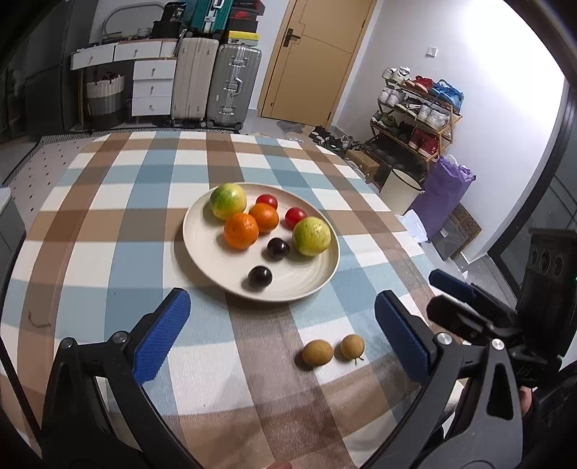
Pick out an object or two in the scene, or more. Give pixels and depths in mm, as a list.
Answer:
- plate (202, 249): 244 mm
- checked table (108, 217): 237 mm

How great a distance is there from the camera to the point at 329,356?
6.83 inches

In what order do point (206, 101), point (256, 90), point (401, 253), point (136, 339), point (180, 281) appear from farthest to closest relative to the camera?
1. point (256, 90)
2. point (206, 101)
3. point (401, 253)
4. point (180, 281)
5. point (136, 339)

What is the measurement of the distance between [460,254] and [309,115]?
2145 millimetres

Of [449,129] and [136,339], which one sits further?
[449,129]

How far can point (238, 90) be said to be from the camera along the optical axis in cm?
150.7

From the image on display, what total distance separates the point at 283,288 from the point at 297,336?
56 mm

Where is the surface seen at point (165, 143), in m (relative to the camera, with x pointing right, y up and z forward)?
(-0.260, 0.184, 0.421)

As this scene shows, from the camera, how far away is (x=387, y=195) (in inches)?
51.45

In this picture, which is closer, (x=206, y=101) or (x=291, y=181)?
(x=291, y=181)

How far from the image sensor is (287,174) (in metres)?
0.448

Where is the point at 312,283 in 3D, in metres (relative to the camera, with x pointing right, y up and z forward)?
(0.035, -0.066, 0.250)

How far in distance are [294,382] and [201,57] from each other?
185.9 cm

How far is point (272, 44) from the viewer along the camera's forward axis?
165.4 centimetres

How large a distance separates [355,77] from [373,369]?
2.796 metres

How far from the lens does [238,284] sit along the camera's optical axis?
0.743 feet

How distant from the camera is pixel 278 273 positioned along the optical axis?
25.6 centimetres

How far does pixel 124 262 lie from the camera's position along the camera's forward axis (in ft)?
0.664
